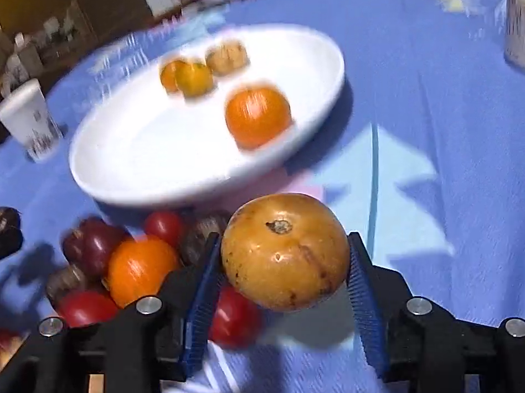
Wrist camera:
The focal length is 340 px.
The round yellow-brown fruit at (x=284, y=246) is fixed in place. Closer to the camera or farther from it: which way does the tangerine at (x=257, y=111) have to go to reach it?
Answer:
closer
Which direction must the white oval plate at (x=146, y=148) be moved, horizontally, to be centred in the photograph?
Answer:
right
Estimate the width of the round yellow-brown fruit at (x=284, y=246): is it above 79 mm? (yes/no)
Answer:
no
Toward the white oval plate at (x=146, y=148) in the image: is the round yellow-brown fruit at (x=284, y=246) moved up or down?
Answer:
up
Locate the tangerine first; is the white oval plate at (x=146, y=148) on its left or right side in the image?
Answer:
left
